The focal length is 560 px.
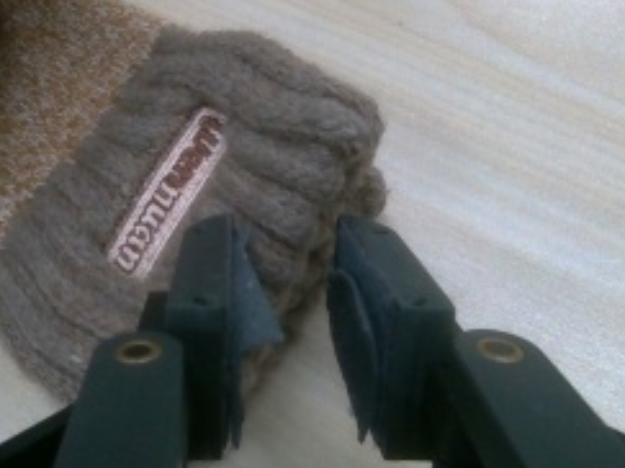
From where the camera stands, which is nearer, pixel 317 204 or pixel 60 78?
pixel 317 204

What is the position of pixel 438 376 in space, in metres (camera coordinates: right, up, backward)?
(0.016, -0.019, -0.076)

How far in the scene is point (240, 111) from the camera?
0.393 feet

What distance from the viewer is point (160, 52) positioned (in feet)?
0.467

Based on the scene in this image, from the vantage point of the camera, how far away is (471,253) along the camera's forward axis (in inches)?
5.50

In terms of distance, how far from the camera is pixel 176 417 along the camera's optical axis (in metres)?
0.057

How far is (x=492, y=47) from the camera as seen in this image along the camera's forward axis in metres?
0.153

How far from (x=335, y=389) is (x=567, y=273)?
0.194 feet

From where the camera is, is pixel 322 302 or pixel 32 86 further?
pixel 32 86

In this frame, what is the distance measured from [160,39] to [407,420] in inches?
4.62

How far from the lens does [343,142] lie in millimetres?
108

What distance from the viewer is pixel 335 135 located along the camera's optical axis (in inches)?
4.25

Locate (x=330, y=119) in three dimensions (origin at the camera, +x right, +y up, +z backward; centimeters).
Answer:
(0.3, 2.2, -10.9)

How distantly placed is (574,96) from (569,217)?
0.031 metres

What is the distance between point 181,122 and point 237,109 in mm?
15

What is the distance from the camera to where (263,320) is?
0.314ft

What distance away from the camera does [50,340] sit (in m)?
0.111

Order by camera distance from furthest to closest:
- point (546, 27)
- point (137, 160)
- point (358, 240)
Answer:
point (546, 27) → point (137, 160) → point (358, 240)

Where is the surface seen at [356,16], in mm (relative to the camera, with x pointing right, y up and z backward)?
(12, 61, -160)

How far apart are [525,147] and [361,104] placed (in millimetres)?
52

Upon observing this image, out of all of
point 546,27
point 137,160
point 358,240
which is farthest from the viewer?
point 546,27

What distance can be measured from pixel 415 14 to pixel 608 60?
49 mm
